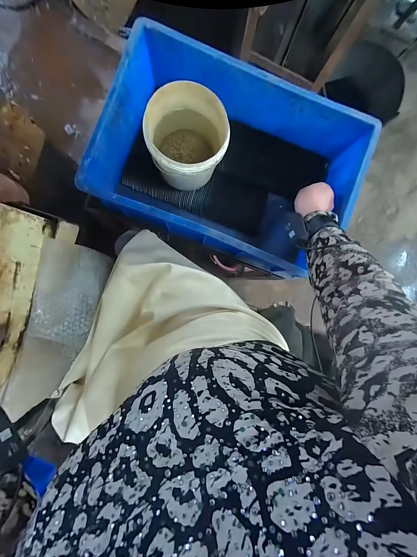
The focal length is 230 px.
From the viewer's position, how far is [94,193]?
0.443 metres

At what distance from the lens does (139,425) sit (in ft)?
0.563

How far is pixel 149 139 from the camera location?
1.456ft

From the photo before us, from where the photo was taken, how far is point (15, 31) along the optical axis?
46.37 inches

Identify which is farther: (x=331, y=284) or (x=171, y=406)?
(x=331, y=284)

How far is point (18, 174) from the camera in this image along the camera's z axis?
0.611m

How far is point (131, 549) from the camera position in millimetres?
136

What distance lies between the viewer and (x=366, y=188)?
4.473ft

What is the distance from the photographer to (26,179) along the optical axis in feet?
2.104

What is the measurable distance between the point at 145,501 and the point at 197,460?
0.042 meters

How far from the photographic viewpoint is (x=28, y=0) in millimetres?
1199

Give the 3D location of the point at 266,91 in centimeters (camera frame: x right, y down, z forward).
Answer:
(11.9, -38.5, 47.8)

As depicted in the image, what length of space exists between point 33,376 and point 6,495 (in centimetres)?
26.5

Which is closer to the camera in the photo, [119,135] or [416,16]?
[119,135]

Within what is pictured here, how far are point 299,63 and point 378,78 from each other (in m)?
0.389

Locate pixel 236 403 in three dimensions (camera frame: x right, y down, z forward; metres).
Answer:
(0.020, 0.090, 0.168)

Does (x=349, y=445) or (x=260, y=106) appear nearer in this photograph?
(x=349, y=445)

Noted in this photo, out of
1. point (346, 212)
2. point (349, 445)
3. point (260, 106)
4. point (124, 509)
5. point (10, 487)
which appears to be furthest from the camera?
point (260, 106)

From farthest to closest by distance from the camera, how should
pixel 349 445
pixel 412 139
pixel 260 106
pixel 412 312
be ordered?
pixel 412 139
pixel 260 106
pixel 412 312
pixel 349 445

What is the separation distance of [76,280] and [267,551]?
0.512m

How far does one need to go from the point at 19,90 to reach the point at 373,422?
5.869ft

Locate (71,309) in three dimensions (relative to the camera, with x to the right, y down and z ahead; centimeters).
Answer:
(-28.9, 6.4, 48.7)

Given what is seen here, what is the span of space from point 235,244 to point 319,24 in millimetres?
1604
